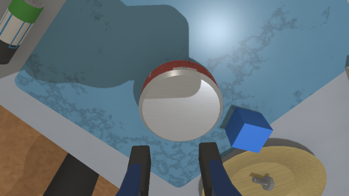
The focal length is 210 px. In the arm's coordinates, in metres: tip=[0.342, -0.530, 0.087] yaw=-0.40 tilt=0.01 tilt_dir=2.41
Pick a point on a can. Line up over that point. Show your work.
Can: pixel (180, 101)
Spot straight below the gripper: (172, 92)
Error right in the picture ≈ 0.007 m
Error up in the picture ≈ -0.010 m
Picture right, in the arm's axes = (cos(yaw), sin(yaw)) = (cos(-0.40), sin(-0.40)) = (0.921, -0.389)
Picture up, in the arm's axes = (-sin(yaw), cos(yaw)) = (0.389, 0.921)
Move = error right * picture right + error up * picture up = 0.007 * (0.921, -0.389) + (-0.010) * (0.389, 0.921) = (0.003, -0.012) m
New position = tip + move = (0.342, -0.530) + (0.003, -0.012) = (0.345, -0.542) m
Length of the move = sqrt(0.003^2 + (-0.012)^2) = 0.012 m
Lined up before moving (within 0.02 m)? 0.012 < 0.02, so yes
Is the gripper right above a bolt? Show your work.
Bolt: pixel (265, 182)
Spot straight below the gripper: (172, 92)
Error right in the picture ≈ 0.122 m
Error up in the picture ≈ -0.155 m
Picture right, in the arm's axes = (cos(yaw), sin(yaw)) = (cos(-0.40), sin(-0.40)) = (0.921, -0.389)
Picture up, in the arm's axes = (-sin(yaw), cos(yaw)) = (0.389, 0.921)
Move = error right * picture right + error up * picture up = 0.122 * (0.921, -0.389) + (-0.155) * (0.389, 0.921) = (0.052, -0.190) m
New position = tip + move = (0.342, -0.530) + (0.052, -0.190) = (0.394, -0.720) m
Length of the move = sqrt(0.052^2 + (-0.190)^2) = 0.197 m
Lined up (within 0.02 m)? 0.197 >= 0.02, so no
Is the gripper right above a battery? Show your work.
Battery: pixel (17, 26)
Spot straight below the gripper: (172, 92)
Error right in the picture ≈ -0.132 m
Error up in the picture ≈ 0.063 m
Picture right, in the arm's axes = (cos(yaw), sin(yaw)) = (cos(-0.40), sin(-0.40)) = (0.921, -0.389)
Picture up, in the arm's axes = (-sin(yaw), cos(yaw)) = (0.389, 0.921)
Move = error right * picture right + error up * picture up = -0.132 * (0.921, -0.389) + 0.063 * (0.389, 0.921) = (-0.097, 0.109) m
New position = tip + move = (0.342, -0.530) + (-0.097, 0.109) = (0.245, -0.421) m
Length of the move = sqrt((-0.097)^2 + 0.109^2) = 0.146 m
Lined up (within 0.02 m)? 0.146 >= 0.02, so no
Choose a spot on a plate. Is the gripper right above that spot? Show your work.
Plate: pixel (280, 166)
Spot straight below the gripper: (172, 92)
Error right in the picture ≈ 0.145 m
Error up in the picture ≈ -0.138 m
Picture right, in the arm's axes = (cos(yaw), sin(yaw)) = (cos(-0.40), sin(-0.40)) = (0.921, -0.389)
Picture up, in the arm's axes = (-sin(yaw), cos(yaw)) = (0.389, 0.921)
Move = error right * picture right + error up * picture up = 0.145 * (0.921, -0.389) + (-0.138) * (0.389, 0.921) = (0.080, -0.184) m
New position = tip + move = (0.342, -0.530) + (0.080, -0.184) = (0.422, -0.714) m
Length of the move = sqrt(0.080^2 + (-0.184)^2) = 0.201 m
Lined up (within 0.02 m)? 0.201 >= 0.02, so no
